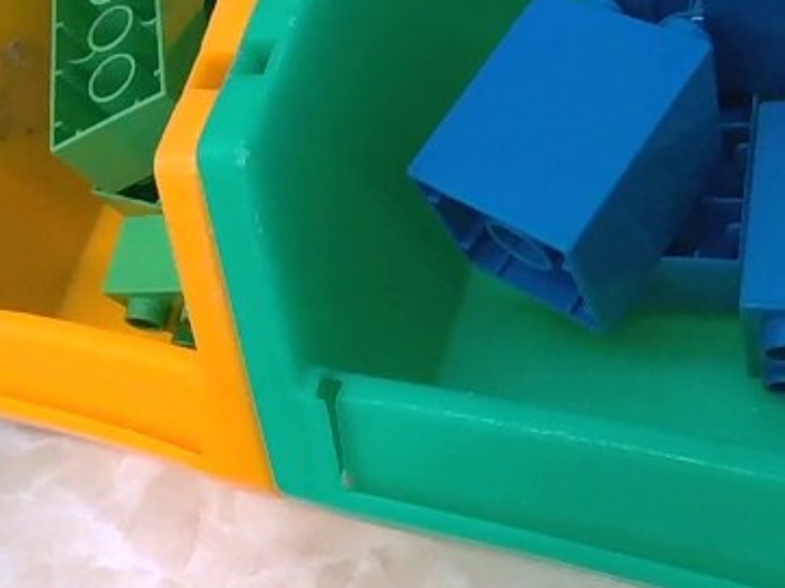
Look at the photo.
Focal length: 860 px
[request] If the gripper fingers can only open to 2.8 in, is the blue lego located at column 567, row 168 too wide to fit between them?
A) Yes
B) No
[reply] B)
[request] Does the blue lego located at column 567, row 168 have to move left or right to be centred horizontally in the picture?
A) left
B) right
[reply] A)
